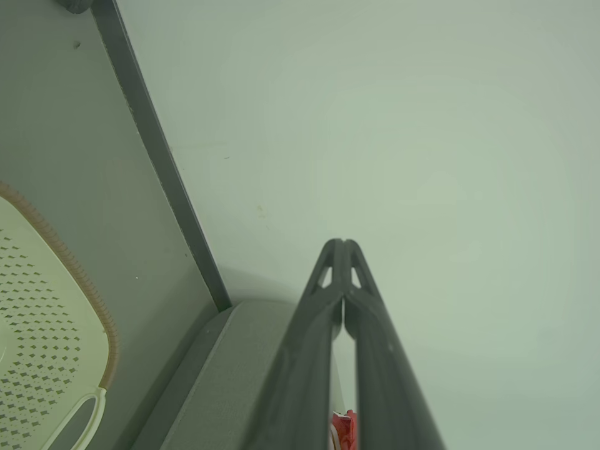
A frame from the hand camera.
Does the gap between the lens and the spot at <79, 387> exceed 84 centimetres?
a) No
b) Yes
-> a)
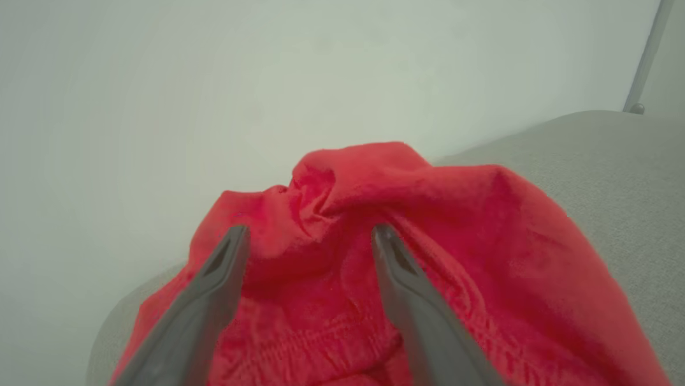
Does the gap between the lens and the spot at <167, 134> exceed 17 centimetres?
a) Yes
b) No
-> a)
